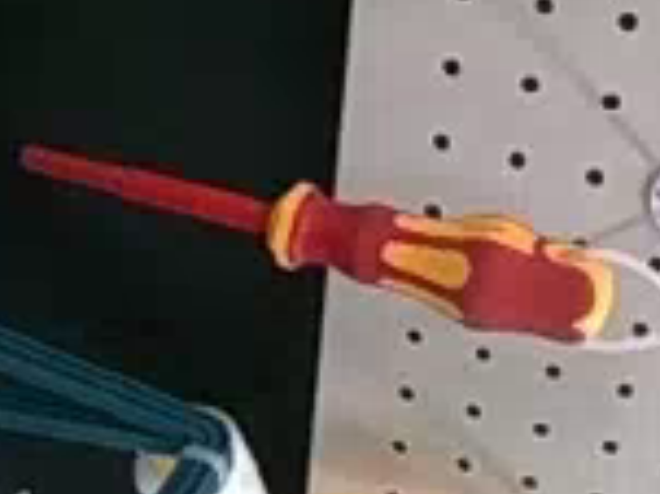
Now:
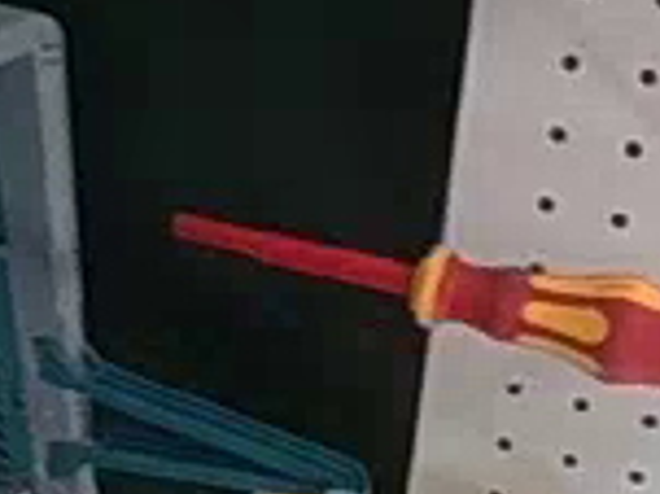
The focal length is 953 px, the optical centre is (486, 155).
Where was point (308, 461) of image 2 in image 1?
[169, 417]
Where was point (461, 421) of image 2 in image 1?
[361, 369]
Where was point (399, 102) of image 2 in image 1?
[288, 33]
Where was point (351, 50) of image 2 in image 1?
out of view
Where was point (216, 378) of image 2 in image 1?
[114, 323]
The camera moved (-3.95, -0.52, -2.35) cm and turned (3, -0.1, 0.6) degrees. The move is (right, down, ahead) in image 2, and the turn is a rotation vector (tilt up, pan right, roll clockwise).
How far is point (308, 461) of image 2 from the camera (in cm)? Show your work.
Match in image 1: (169, 417)
Lens distortion: small
Without the rotation = (169, 417) rotated by (-3, 0.1, -0.6) degrees = (169, 475)
Parallax in x = 169 - 308 = -139 px
Pixels from centre = 169 - 486 = -317 px
Depth = (focal length · move right - pixels from centre · move ahead) / parallax = (953 · (-3.95) - (-317) · (-2.35)) / (-139) = (-3764.35 - 744.95) / (-139) = -4509.3 / (-139) = 32.4 cm
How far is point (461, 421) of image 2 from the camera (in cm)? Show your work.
Match in image 1: (361, 369)
Lens distortion: small
Without the rotation = (361, 369) rotated by (-3, 0.1, -0.6) degrees = (364, 423)
Parallax in x = 364 - 461 = -97 px
Pixels from centre = 364 - 486 = -122 px
Depth = (focal length · move right - pixels from centre · move ahead) / parallax = (953 · (-3.95) - (-122) · (-2.35)) / (-97) = (-3764.35 - 286.7) / (-97) = -4051.05 / (-97) = 41.8 cm
